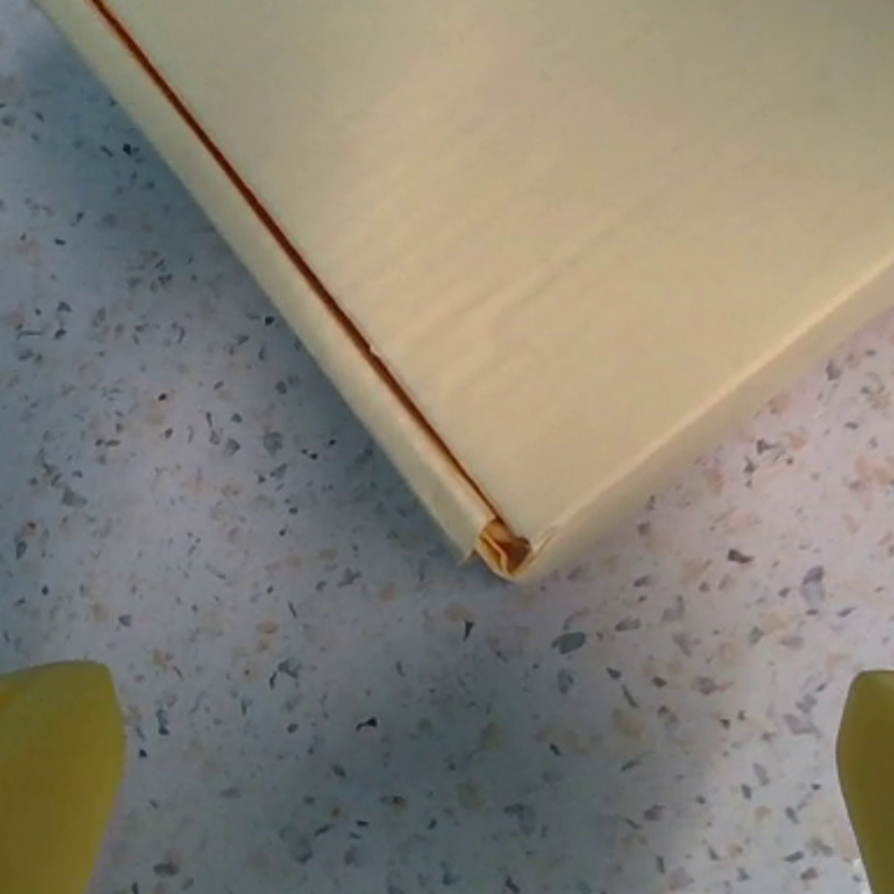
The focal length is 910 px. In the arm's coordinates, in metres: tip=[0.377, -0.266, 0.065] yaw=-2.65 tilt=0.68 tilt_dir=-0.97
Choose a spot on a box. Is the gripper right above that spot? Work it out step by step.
Box: at (571, 122)
Spot straight below the gripper: (508, 665)
Offset right in the image ≈ 0.011 m
Offset up in the image ≈ 0.069 m
Image right, in the arm's axes = (cos(yaw), sin(yaw)) = (cos(-2.65), sin(-2.65)) = (-0.882, -0.472)
Image up, in the arm's axes = (-sin(yaw), cos(yaw)) = (0.472, -0.882)
Move = offset right * image right + offset up * image up = 0.011 * (-0.882, -0.472) + 0.069 * (0.472, -0.882) = (0.023, -0.066) m
Goal = tip + move = (0.377, -0.266) + (0.023, -0.066) = (0.400, -0.332) m
Length of the move = sqrt(0.023^2 + (-0.066)^2) = 0.070 m
Lined up (within 0.02 m)? 0.070 >= 0.02, so no
